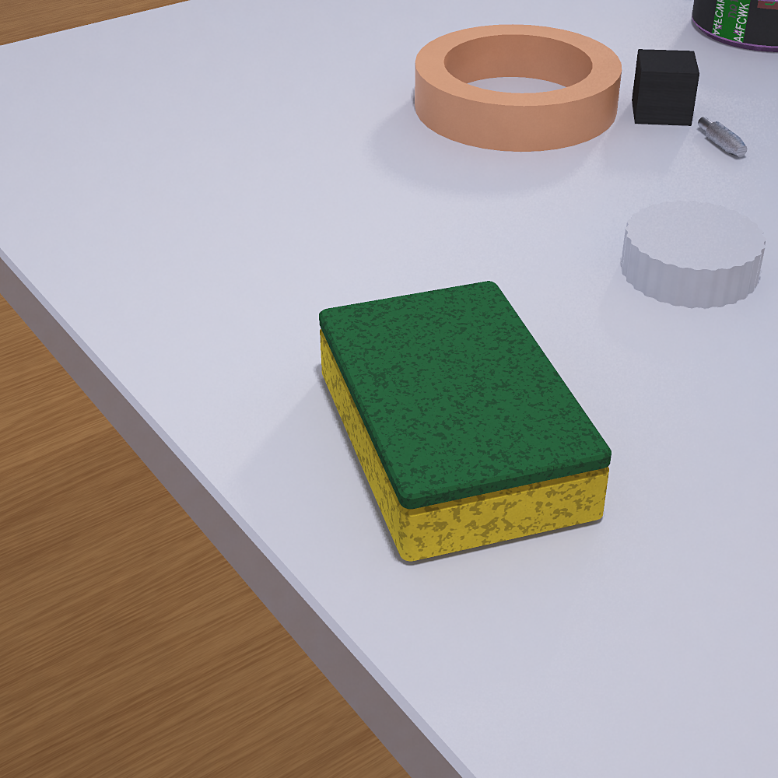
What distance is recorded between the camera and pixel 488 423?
0.379 m

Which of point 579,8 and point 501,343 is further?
point 579,8

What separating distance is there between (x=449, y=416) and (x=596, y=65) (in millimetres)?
302

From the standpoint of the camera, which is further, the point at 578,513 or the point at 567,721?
the point at 578,513

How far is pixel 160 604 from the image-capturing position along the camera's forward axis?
4.454 feet

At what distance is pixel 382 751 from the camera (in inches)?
47.27

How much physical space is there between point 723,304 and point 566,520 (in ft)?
0.490

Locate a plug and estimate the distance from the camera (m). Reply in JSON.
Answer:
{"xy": [723, 137], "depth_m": 0.585}

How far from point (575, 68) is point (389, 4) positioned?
16.5 cm

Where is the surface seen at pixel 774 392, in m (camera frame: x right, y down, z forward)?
(0.140, 0.001, 0.437)

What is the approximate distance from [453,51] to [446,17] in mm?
110

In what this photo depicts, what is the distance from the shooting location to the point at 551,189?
0.560 metres

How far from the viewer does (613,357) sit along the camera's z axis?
0.455m

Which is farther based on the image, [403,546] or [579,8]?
[579,8]

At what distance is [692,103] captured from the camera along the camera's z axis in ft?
1.983

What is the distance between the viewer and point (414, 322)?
0.423m

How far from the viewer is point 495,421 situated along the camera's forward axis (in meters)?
0.380

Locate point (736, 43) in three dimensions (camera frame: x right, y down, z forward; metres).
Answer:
(0.199, -0.197, 0.689)
